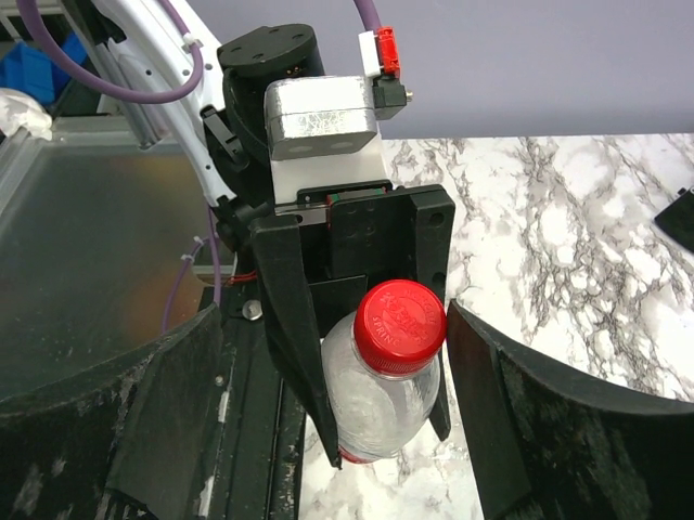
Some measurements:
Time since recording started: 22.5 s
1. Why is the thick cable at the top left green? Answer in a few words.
It's purple, not green.
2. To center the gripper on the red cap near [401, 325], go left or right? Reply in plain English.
With the gripper as reference, the red cap near [401, 325] sits to the right.
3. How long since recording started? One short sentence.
It has been 22.5 s since recording started.
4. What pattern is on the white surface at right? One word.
Marbled
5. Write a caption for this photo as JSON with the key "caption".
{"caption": "A robot gripper holding a clear bottle above a tabletop"}
